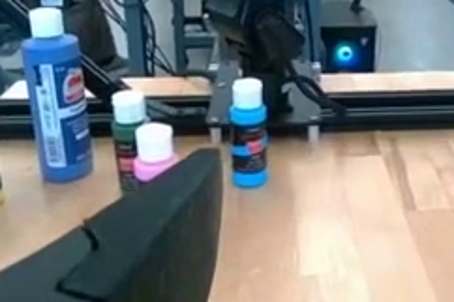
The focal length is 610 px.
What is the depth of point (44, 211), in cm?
53.6
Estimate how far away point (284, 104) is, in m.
0.69
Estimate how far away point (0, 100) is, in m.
0.72
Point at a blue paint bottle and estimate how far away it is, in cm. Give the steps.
Location: (53, 47)
Edge pixels: (44, 7), (68, 180)
Apparent span = sqrt((68 - 44)^2 + (180 - 7)^2) = 175 px
Real span: about 16.5 cm
Distance = focal length * real span / apparent span = 610 * 16.5 / 175 = 57.5 cm
